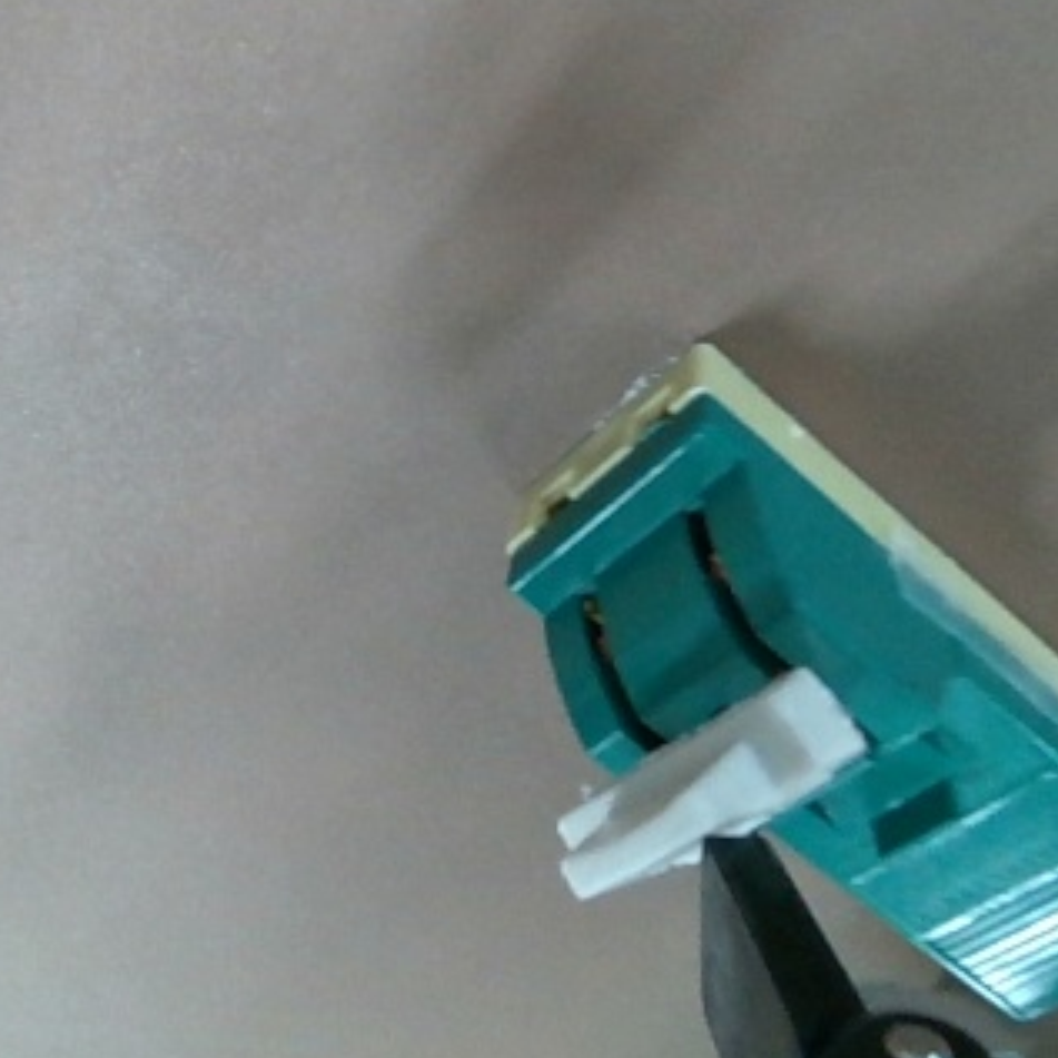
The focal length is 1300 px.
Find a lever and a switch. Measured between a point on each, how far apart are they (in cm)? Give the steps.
Lever: at (702, 796), depth: about 15.3 cm
Switch: at (886, 685), depth: about 16.9 cm
Gap in the image plane: about 2.9 cm
Depth gap = 16.9 - 15.3 = 1.6 cm
Straight-line distance = sqrt(gap in the image plane^2 + depth gap^2) = sqrt(2.9^2 + 1.6^2) = 3.3 cm
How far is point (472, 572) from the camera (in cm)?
22.8
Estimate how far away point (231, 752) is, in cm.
25.9
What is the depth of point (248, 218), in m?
0.205
